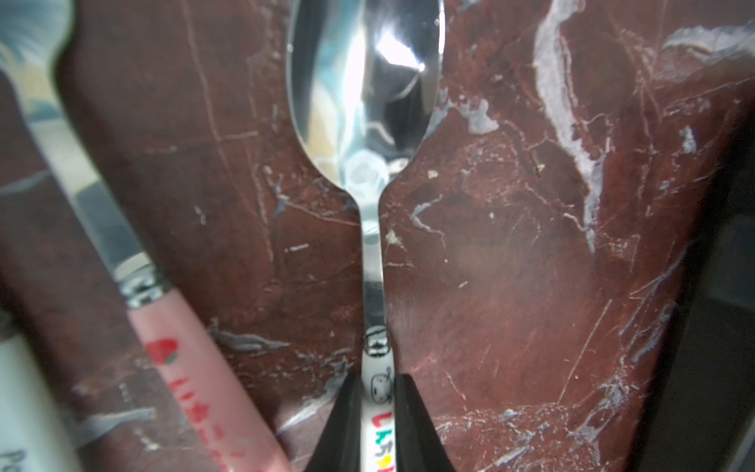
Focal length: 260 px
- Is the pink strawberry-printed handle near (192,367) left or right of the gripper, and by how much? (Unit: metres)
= left by 0.045
